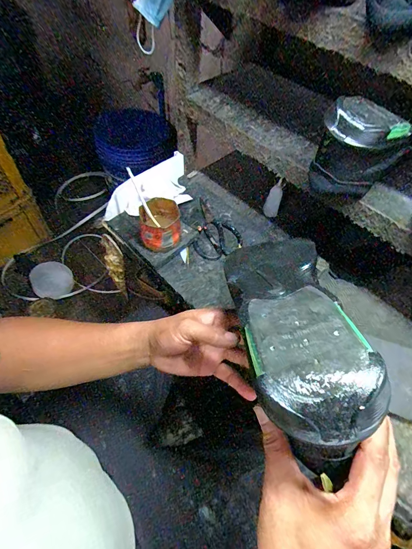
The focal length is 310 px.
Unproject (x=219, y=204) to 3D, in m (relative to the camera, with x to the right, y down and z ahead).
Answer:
(0.033, -0.172, 0.747)

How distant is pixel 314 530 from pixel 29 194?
1332 mm

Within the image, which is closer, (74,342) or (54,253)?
(74,342)

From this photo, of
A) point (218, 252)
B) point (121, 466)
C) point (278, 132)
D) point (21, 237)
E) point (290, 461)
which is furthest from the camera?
point (21, 237)

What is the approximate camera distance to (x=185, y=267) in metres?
0.631

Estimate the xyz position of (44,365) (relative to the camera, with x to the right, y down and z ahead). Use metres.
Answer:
(-0.205, 0.115, 0.390)

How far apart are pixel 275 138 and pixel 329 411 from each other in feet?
1.628

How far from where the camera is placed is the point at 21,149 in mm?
1034

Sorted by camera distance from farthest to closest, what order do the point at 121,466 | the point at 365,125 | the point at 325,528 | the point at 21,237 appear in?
1. the point at 21,237
2. the point at 121,466
3. the point at 365,125
4. the point at 325,528

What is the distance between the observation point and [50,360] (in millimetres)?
390

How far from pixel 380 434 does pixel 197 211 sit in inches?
22.70

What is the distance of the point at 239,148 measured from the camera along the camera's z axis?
58.8cm

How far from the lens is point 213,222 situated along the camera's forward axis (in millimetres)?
701

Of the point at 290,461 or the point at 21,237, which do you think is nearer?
the point at 290,461

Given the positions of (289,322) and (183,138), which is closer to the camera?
(289,322)

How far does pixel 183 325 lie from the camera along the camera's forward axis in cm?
34.9

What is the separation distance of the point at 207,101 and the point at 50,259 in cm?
95.2

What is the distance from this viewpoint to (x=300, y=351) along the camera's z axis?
22.4 centimetres

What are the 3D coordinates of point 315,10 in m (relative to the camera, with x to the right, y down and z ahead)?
(0.131, -0.317, 0.367)

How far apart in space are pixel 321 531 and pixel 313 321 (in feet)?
0.462

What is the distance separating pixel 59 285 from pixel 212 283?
884 mm

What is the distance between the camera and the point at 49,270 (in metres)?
1.253

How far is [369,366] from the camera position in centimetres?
20.1
